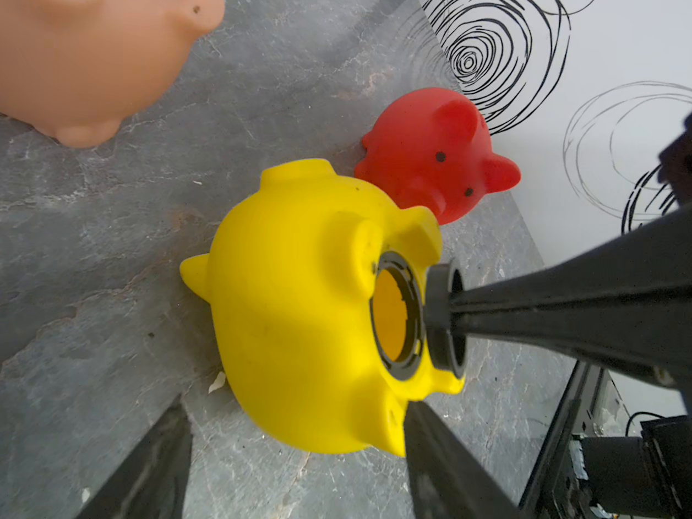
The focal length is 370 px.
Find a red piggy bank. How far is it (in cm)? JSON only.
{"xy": [429, 162], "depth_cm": 28.0}
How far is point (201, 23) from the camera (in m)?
0.137
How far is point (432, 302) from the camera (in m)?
0.120
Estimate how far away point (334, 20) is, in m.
0.439
